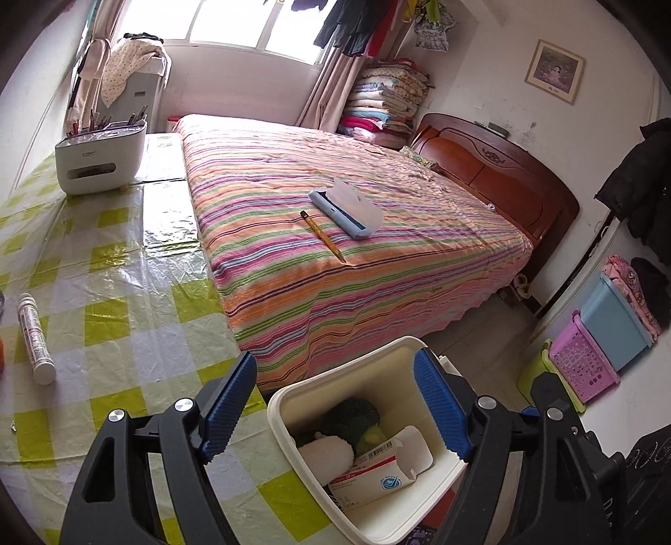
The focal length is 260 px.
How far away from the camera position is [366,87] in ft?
6.86

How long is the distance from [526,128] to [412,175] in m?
1.36

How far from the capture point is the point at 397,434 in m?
0.28

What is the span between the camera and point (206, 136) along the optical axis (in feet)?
2.44

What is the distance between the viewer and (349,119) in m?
2.31

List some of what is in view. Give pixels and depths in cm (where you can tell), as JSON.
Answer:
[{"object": "white organiser", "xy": [100, 154]}, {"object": "striped bed", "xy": [336, 272], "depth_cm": 37.4}, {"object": "white tube", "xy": [35, 339]}, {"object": "blue brush case", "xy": [346, 208], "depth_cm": 48.9}, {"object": "checked table", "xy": [126, 318], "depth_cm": 19.6}, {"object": "barcode", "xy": [380, 449], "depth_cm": 26.8}]

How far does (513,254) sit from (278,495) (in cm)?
134.1

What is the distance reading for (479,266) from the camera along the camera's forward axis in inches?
30.19

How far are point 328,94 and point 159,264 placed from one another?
275.7cm

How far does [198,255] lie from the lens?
0.985 feet

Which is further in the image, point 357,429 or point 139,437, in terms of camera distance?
point 357,429

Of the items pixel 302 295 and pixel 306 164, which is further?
pixel 306 164

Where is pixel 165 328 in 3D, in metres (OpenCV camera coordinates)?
(-0.167, 0.043, 0.209)

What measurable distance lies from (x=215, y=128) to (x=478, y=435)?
1.18 m

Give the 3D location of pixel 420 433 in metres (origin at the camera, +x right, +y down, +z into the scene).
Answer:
(0.108, 0.190, 0.278)

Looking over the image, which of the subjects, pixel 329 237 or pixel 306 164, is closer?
pixel 329 237

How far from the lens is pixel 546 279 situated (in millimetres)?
1528

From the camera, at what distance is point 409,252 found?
0.50 m
